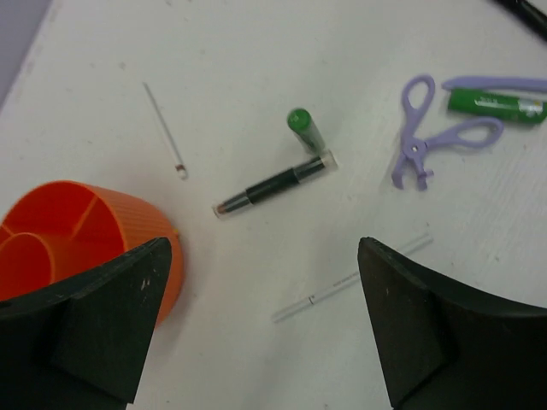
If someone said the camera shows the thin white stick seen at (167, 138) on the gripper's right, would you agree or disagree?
disagree
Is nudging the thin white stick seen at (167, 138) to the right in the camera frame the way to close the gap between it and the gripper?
yes
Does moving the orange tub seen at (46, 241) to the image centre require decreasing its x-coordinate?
no
